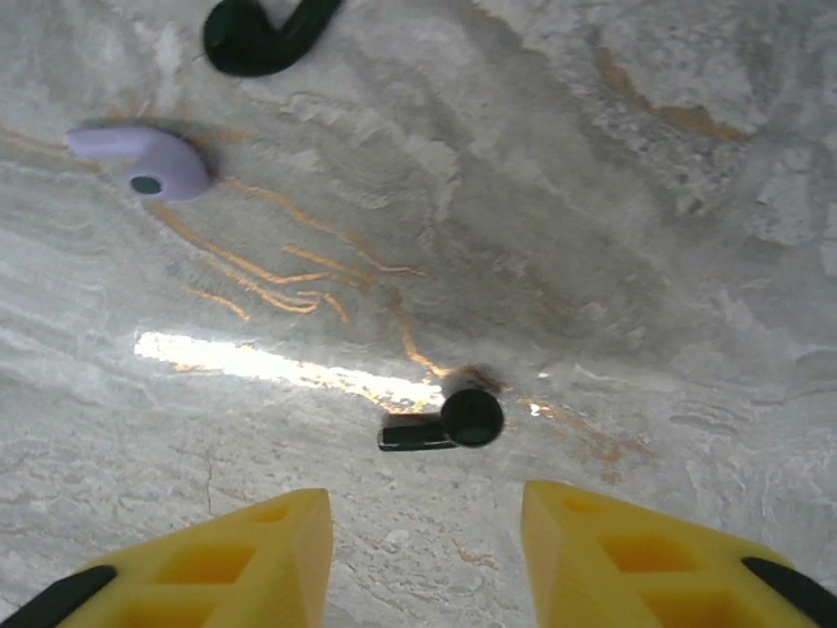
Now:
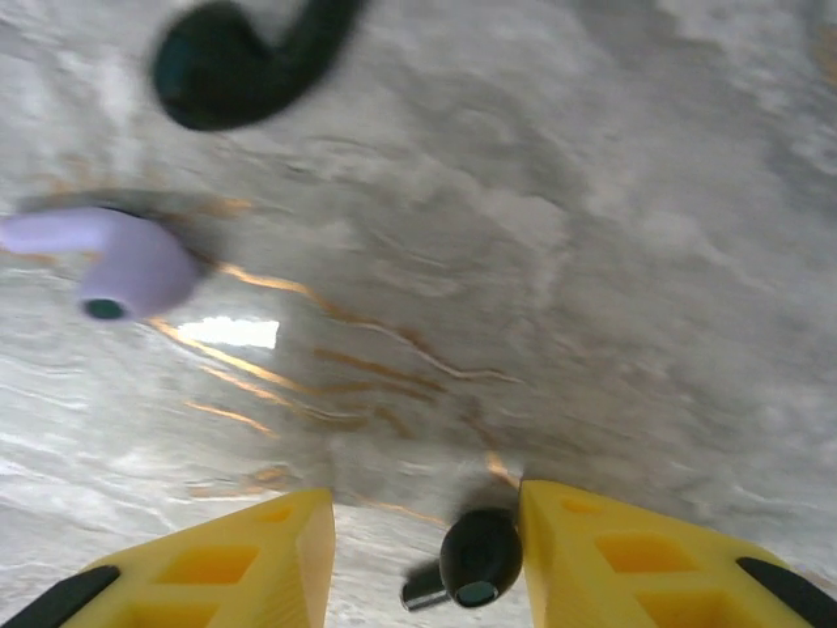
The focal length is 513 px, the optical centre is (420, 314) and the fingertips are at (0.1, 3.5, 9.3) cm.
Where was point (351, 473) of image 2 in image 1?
[303, 350]
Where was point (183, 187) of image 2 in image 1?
[204, 120]
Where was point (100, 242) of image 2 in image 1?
[143, 149]
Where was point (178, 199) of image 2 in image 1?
[199, 127]
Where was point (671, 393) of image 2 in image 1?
[528, 288]
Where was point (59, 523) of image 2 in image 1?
[58, 397]
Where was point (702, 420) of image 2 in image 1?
[551, 310]
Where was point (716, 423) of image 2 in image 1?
[560, 313]
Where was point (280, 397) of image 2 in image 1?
[255, 283]
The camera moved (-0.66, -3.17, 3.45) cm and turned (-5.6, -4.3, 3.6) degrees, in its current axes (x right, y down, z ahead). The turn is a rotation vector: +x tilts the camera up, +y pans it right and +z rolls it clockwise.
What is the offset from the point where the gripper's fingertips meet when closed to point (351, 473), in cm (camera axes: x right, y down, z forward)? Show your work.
Match in image 1: (303, 350)
Lens distortion: small
Without the rotation = (303, 350) rotated by (5.6, 4.3, -3.6) degrees = (344, 306)
Parallax in y = 306 - 473 = -167 px
Pixels from centre = 306 - 314 = -8 px
Depth = (focal length · move down - pixels from centre · move ahead) / parallax = (513 · (-3.17) - (-8) · 3.45) / (-167) = (-1626.21 - (-27.6)) / (-167) = -1598.61 / (-167) = 9.6 cm
Right of the camera = (x - centre x) · depth / focal length = (351 - 420) · 9.6 / 513 = -1.3 cm
Down from the camera = (y - centre y) · depth / focal length = (473 - 314) · 9.6 / 513 = 3.0 cm
Offset = (right, down, depth) - fingertips = (-1.3, 3.0, 9.6) - (0.1, 3.5, 9.3) = (-1.4, -0.5, 0.3) cm
Between the fingers? yes
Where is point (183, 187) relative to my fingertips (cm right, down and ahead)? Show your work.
Match in image 1: (204, 120)
Lens distortion: small
Without the rotation = (204, 120) rotated by (5.6, 4.3, -3.6) degrees = (227, 80)
Parallax in y = 80 - 187 = -107 px
Pixels from centre = 80 - 314 = -234 px
Depth = (focal length · move down - pixels from centre · move ahead) / parallax = (513 · (-3.17) - (-234) · 3.45) / (-107) = (-1626.21 - (-807.3)) / (-107) = -818.91 / (-107) = 7.7 cm
Right of the camera = (x - centre x) · depth / focal length = (183 - 420) · 7.7 / 513 = -3.6 cm
Down from the camera = (y - centre y) · depth / focal length = (187 - 314) · 7.7 / 513 = -1.9 cm
Offset = (right, down, depth) - fingertips = (-3.6, -1.9, 7.7) - (0.1, 3.5, 9.3) = (-3.7, -5.4, -1.6) cm
Between the fingers? no
